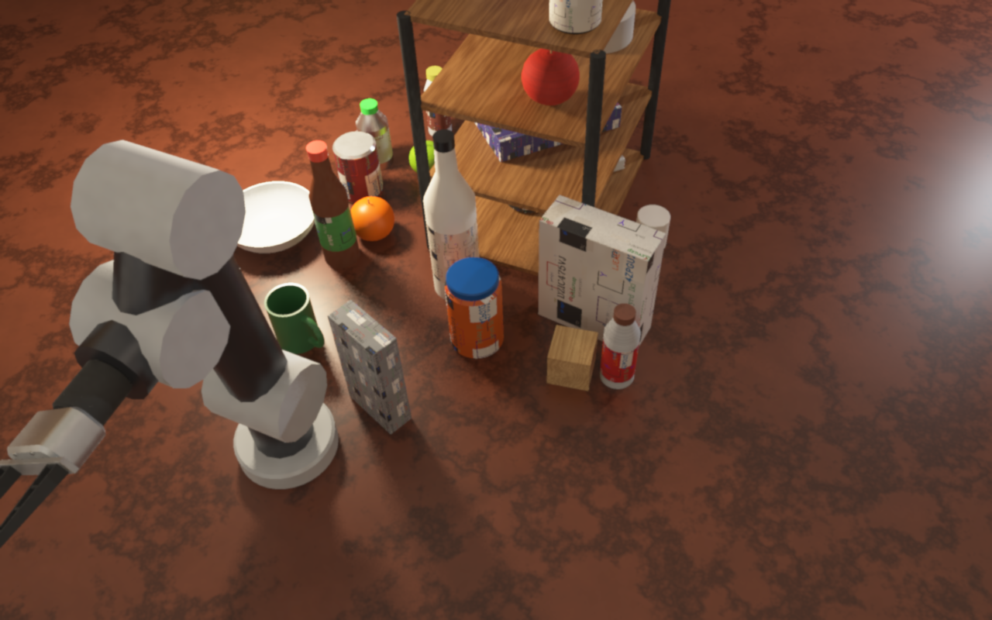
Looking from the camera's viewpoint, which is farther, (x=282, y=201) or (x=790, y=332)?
(x=282, y=201)

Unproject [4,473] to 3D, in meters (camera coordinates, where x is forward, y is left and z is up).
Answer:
(0.798, 0.458, -0.153)

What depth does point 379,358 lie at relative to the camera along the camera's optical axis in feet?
3.575

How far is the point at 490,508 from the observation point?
3.729 ft

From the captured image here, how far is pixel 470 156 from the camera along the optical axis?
4.510 feet

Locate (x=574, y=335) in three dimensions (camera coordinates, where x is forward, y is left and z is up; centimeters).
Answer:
(124.3, -11.4, -3.6)

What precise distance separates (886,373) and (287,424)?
854mm

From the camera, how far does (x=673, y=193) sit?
1.524 m

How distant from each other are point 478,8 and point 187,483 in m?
0.753

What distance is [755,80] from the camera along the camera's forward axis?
173.6 cm

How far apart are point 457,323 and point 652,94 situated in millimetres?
560

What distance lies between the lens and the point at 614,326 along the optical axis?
1172 millimetres

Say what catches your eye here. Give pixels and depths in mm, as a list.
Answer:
- jar [474,307]: 1202 mm
- bottle [620,348]: 1182 mm

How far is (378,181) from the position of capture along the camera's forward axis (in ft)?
4.970

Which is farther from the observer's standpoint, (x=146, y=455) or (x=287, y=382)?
(x=146, y=455)

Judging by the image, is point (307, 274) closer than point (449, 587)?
No

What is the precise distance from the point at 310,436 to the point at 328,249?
35.7 centimetres

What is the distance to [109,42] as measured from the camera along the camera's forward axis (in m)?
1.904
